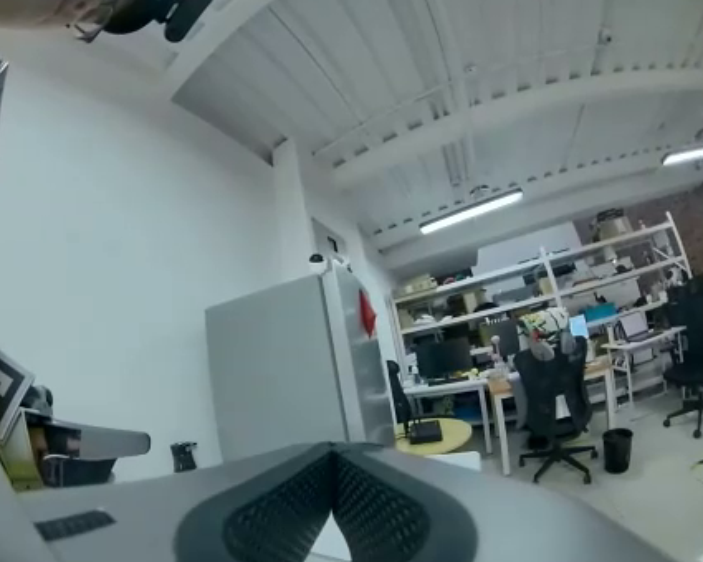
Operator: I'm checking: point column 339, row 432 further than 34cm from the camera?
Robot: Yes
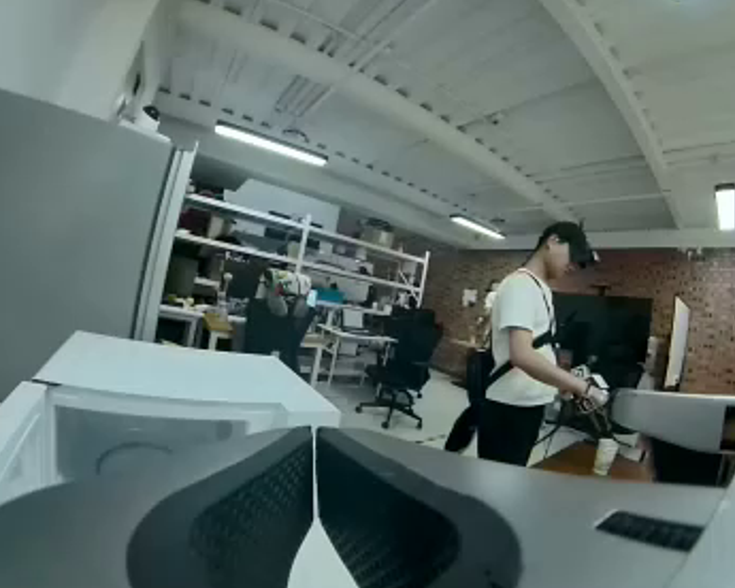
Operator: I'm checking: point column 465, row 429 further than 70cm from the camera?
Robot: Yes
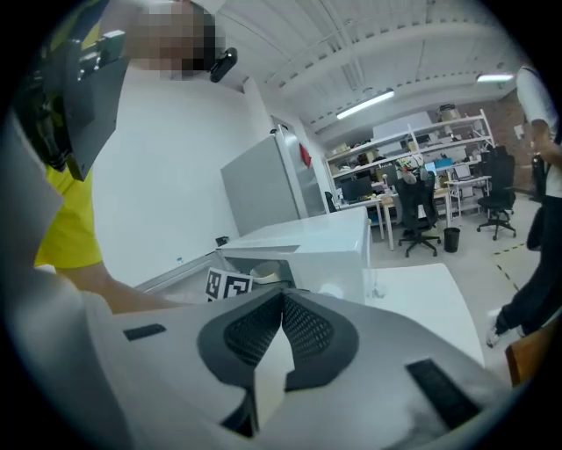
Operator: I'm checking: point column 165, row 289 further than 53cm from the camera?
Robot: No
